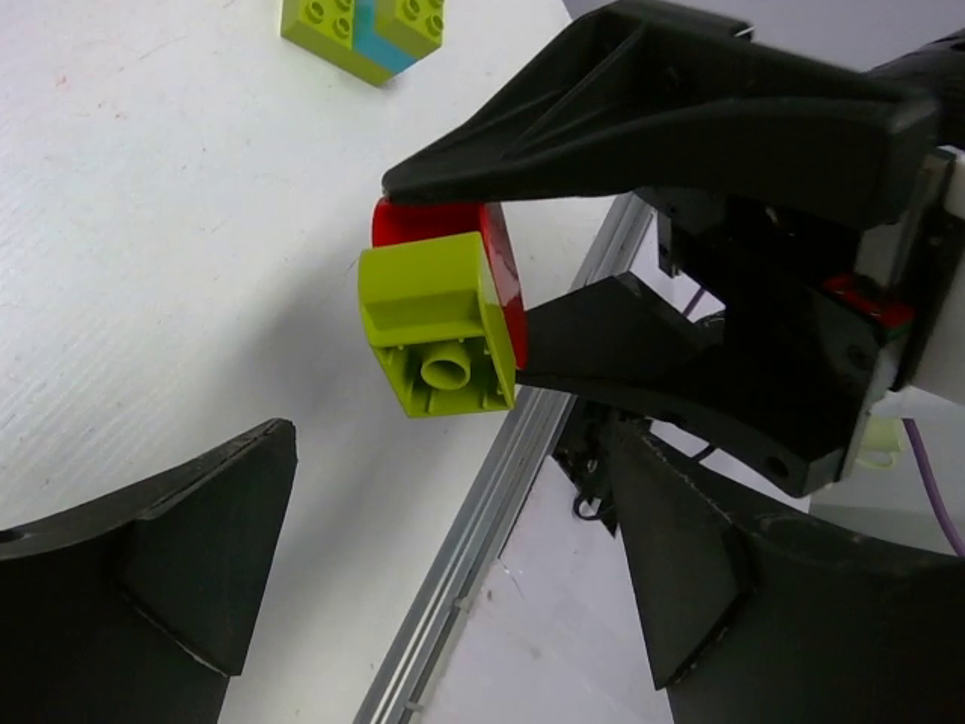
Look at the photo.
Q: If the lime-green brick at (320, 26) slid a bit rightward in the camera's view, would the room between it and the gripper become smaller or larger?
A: smaller
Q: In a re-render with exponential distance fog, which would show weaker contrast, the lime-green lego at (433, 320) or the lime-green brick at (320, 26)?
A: the lime-green brick
